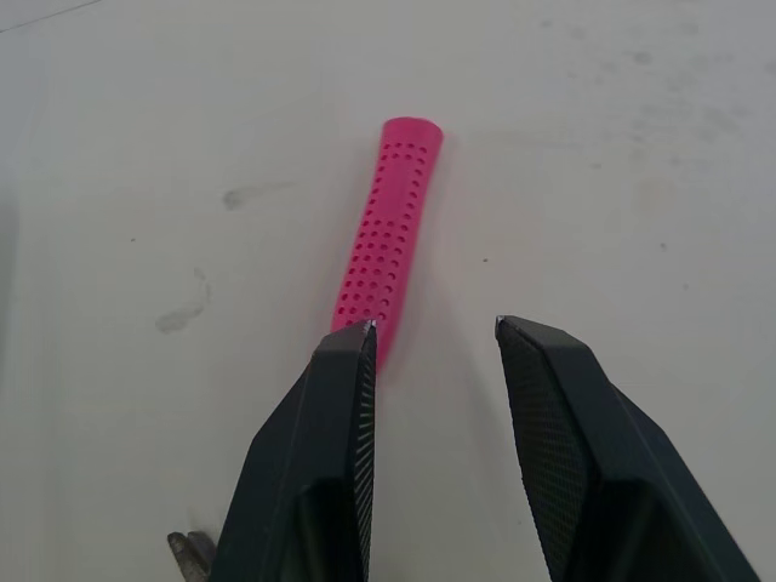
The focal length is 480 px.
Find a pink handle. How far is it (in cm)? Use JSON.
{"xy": [372, 290], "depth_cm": 14.8}
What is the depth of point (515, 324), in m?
0.089
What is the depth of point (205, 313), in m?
0.161
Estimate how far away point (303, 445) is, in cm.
6.3
